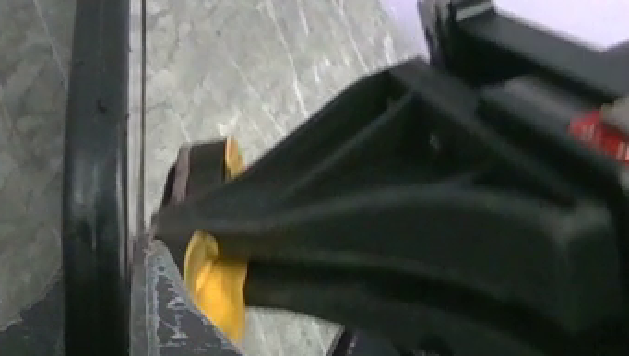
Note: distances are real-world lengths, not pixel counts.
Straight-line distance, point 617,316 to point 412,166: 0.061 meters.
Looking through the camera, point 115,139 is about 0.089 meters away.
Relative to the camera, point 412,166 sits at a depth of 0.197 meters.
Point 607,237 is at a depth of 0.142 meters.
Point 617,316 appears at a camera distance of 0.151 meters.
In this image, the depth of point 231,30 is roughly 0.500 meters.
